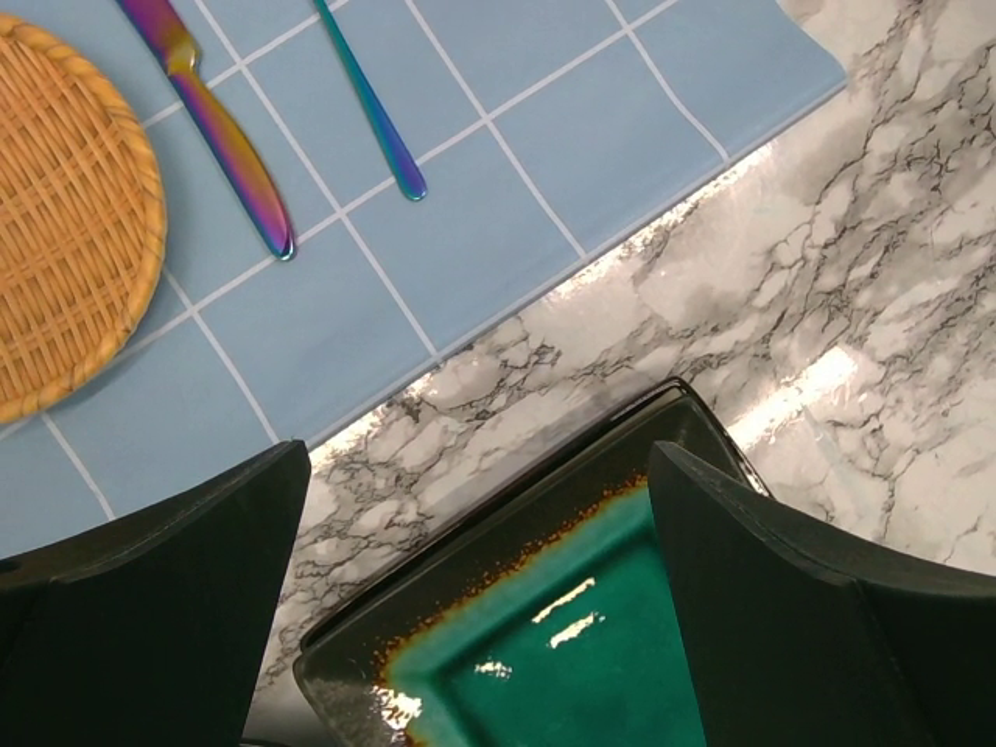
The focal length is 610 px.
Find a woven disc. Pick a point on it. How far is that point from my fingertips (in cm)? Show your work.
Where the fingertips would meet: pixel (476, 458), depth: about 14.9 cm
Woven disc: pixel (81, 187), depth: about 26.5 cm
Forward = object depth - fingertip depth = 26.5 - 14.9 = 11.6 cm
Right of the fingertips: about -17.8 cm
Down from the fingertips: about -10.4 cm
Distance = sqrt(forward^2 + right^2 + down^2) = sqrt(11.6^2 + (-17.8)^2 + (-10.4)^2) = 23.7 cm
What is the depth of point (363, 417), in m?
0.287
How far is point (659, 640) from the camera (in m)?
0.273
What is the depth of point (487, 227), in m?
0.286
